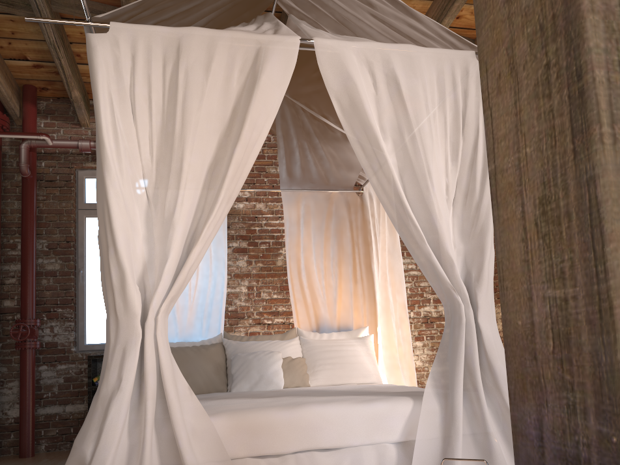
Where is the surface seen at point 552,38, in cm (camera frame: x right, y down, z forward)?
(36, -28, 86)

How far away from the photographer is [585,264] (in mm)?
769

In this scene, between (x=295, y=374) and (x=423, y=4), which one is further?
(x=423, y=4)

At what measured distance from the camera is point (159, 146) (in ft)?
7.98

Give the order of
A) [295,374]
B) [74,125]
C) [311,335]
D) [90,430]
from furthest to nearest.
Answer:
[74,125]
[311,335]
[295,374]
[90,430]

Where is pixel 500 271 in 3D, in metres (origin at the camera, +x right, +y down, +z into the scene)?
(0.33, 0.07, 0.99)

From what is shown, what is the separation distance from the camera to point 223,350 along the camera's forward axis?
14.0 ft

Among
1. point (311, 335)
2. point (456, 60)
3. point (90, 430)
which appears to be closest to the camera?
point (90, 430)

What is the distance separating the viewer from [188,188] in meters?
2.36

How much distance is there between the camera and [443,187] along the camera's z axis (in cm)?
266

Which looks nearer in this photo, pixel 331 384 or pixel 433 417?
pixel 433 417

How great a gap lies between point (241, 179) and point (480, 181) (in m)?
1.08

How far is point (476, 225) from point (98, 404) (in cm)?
174

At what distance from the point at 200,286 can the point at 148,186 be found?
84.7 inches

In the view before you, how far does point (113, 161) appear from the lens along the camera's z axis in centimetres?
230

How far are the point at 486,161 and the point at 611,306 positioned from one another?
200 cm

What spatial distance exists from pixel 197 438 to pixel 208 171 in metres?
1.09

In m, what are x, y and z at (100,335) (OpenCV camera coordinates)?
(-2.01, 1.00, 5.57)

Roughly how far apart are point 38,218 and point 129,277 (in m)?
3.90

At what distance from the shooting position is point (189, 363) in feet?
13.3

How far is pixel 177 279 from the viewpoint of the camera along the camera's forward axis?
89.8 inches

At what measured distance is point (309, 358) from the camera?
14.0 feet

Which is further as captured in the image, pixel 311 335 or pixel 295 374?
pixel 311 335
